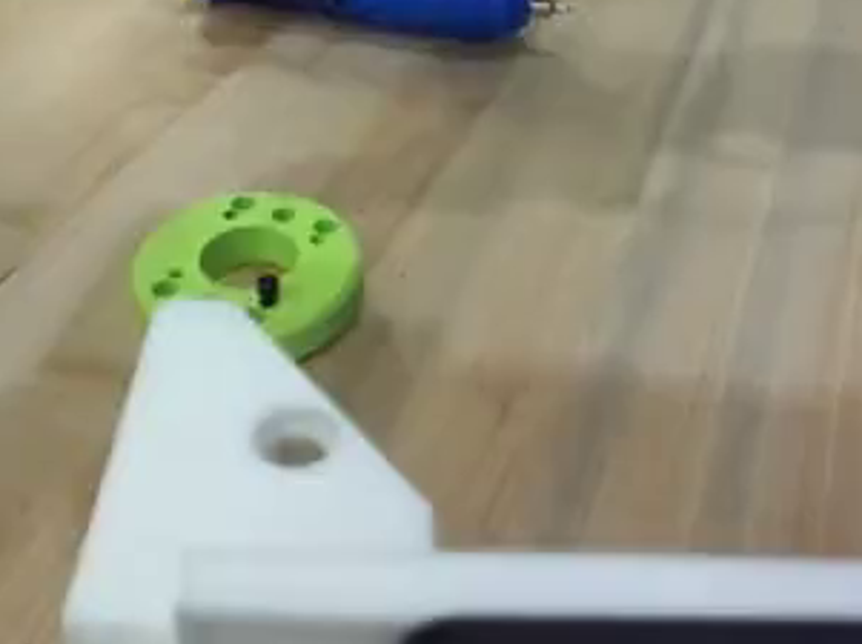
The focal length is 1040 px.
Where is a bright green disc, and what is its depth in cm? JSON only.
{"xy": [244, 236], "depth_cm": 42.1}
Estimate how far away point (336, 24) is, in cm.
60.6
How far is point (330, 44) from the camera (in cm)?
58.7
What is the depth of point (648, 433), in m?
0.365
